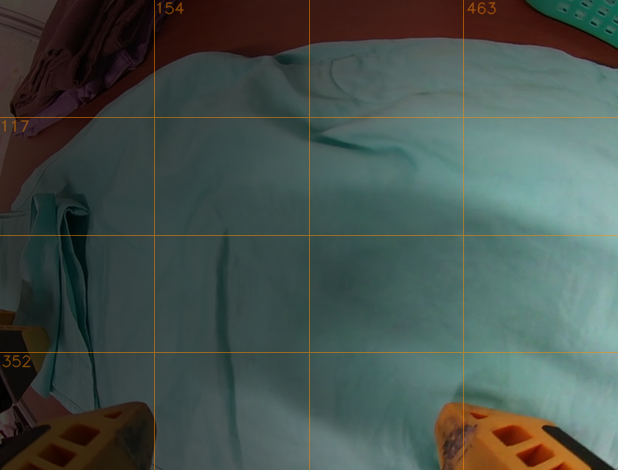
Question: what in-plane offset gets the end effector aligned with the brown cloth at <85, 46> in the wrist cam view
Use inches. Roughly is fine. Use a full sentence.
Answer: In the wrist camera view, aligning the jaws with the brown cloth at <85, 46> takes a move of 6in left and 6in up.

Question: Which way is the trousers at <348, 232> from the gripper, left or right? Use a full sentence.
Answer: Compared with the jaws, the trousers at <348, 232> are off to the right.

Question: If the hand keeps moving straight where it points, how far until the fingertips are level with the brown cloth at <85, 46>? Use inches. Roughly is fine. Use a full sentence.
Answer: The gripper's remaining advance to be level with the brown cloth at <85, 46> is 6in.

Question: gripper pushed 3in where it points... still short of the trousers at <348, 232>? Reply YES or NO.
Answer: NO

